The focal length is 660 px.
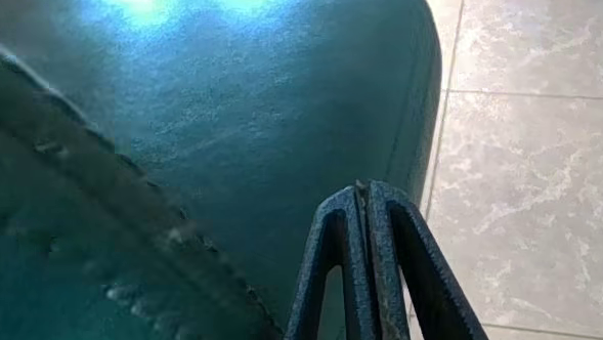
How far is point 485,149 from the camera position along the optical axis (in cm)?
133.1

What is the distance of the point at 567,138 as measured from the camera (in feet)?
4.327

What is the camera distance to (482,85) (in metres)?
1.510

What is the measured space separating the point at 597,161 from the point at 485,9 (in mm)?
636

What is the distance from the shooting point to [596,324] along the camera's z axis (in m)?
0.970

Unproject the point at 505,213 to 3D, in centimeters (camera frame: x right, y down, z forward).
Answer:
(37.0, 8.0, 118.7)

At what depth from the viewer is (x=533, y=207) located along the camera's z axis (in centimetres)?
119.0

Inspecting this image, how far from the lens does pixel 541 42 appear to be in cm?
159.8

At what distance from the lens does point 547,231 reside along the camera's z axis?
3.728 feet

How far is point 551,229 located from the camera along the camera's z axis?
1.139m

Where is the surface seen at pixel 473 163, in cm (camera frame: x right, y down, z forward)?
(34.0, -1.1, 130.4)

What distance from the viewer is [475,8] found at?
5.755 feet

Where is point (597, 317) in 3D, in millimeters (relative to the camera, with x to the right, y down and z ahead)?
(452, 226, 979)
